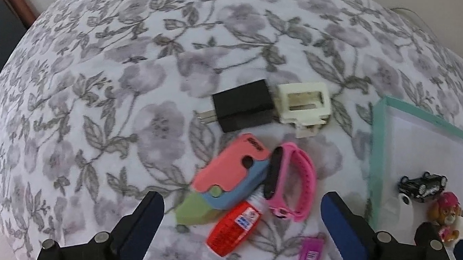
In the real world, how wide is the black charger near <246, 106>?
A) 15 mm
B) 24 mm
C) 40 mm
Answer:
C)
Estimate, in the real 3D scene, the distance from the pink watch near <286, 153> to the floral cloth near <88, 122>.
A) 146 mm
B) 55 mm
C) 239 mm
D) 89 mm
Answer:
C)
Please tell me whether the black charger near <246, 106> or the floral cloth is farther from the camera.
A) the black charger
B) the floral cloth
Answer:
B)
